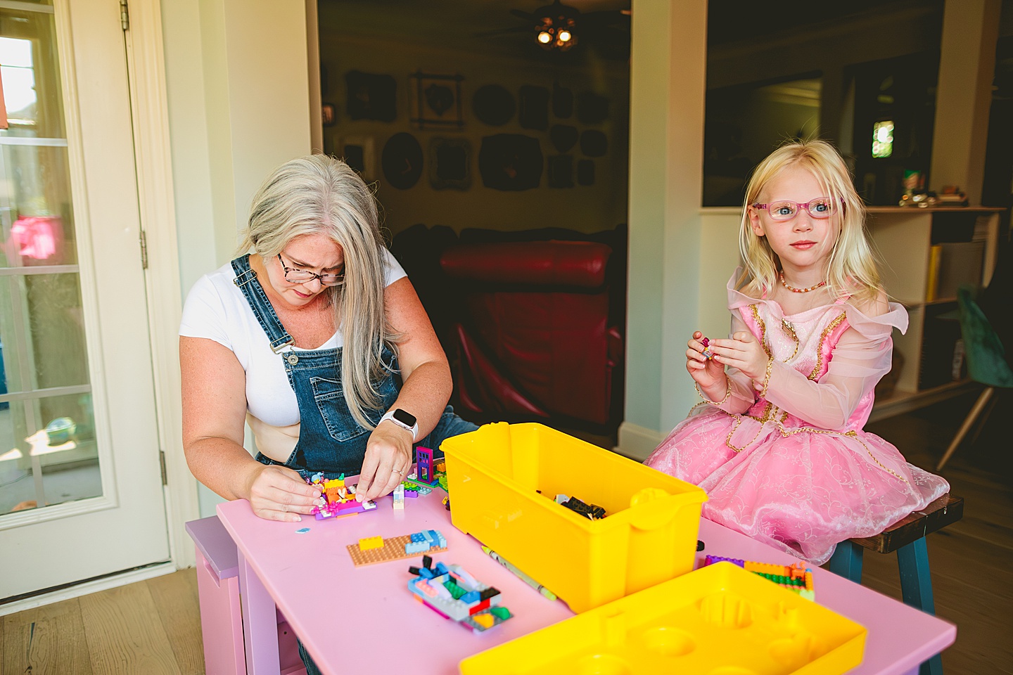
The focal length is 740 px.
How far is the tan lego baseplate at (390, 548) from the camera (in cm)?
106.3
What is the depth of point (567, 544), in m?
0.962
